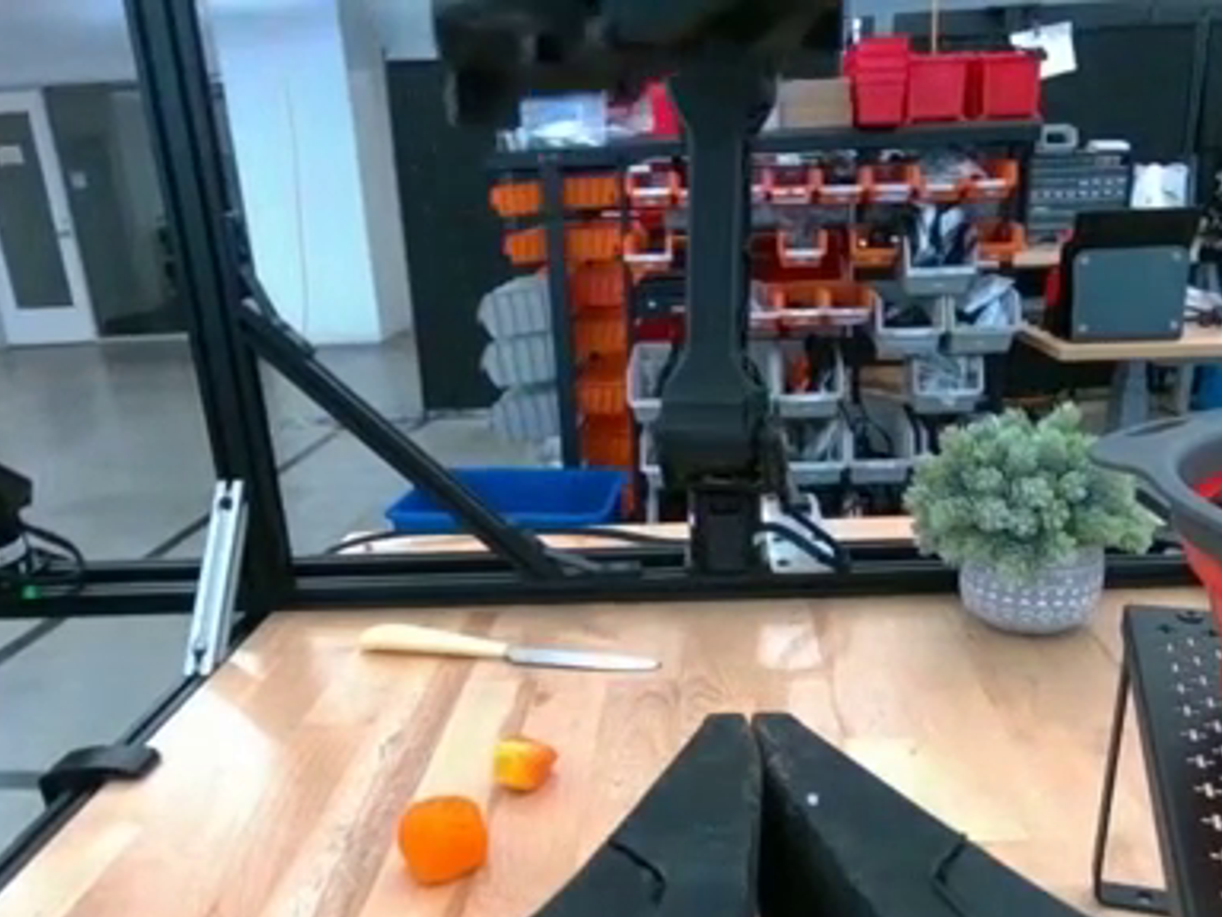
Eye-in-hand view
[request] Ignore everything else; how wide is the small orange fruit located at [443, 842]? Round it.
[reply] Around 0.04 m.
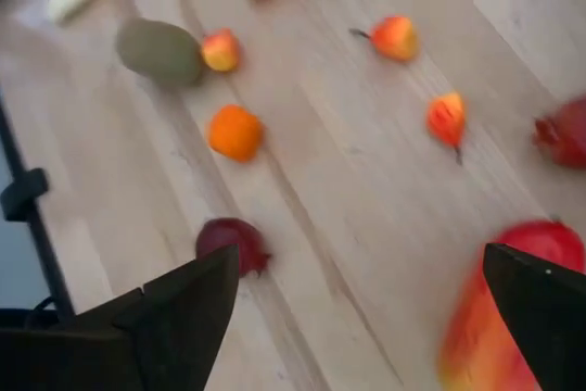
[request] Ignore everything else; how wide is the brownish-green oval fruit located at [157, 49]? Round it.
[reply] Around 0.05 m.
